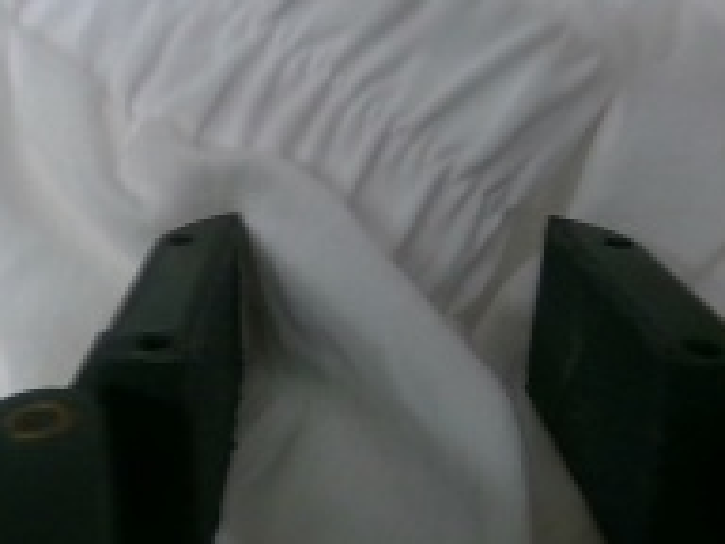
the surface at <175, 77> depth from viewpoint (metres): 0.134
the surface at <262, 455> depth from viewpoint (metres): 0.098
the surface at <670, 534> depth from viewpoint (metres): 0.072
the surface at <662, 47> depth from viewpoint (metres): 0.118
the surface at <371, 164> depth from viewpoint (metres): 0.118
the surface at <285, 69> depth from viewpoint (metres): 0.130
